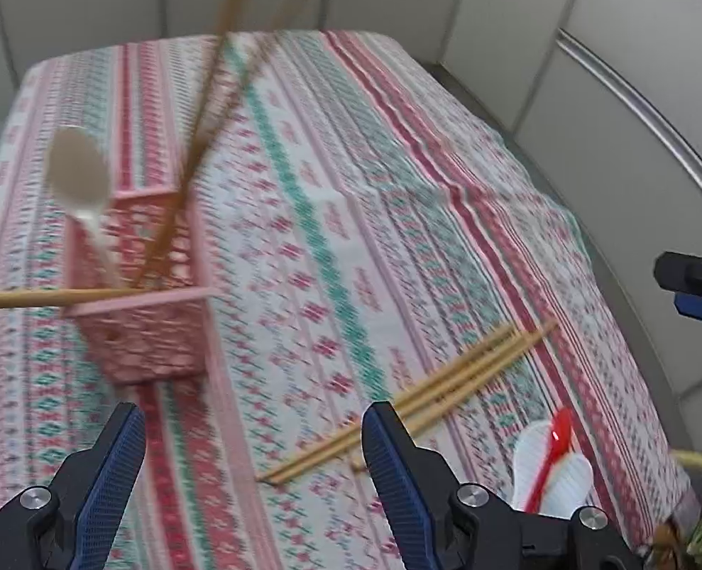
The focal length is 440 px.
- Identify the one closer to the camera: the spot at pixel (169, 321) or the spot at pixel (304, 60).
[a] the spot at pixel (304, 60)
[b] the spot at pixel (169, 321)
- [b] the spot at pixel (169, 321)
- Depth ordering question: the spot at pixel (375, 563) in front of the spot at pixel (302, 230) relative to the camera?
[a] Yes
[b] No
- [a] Yes
- How far from the camera would you say the spot at pixel (304, 31) is?
[a] 13.4 inches
[b] 7.3 inches
[c] 24.5 inches
[d] 44.8 inches
- [c] 24.5 inches
- Depth reading at the spot at pixel (534, 40)?
[a] 205.3 inches
[b] 62.5 inches
[c] 34.4 inches
[d] 113.2 inches
- [c] 34.4 inches
- Estimate depth: the spot at pixel (549, 292).
[a] 15.6 inches
[b] 34.1 inches
[c] 74.5 inches
- [a] 15.6 inches
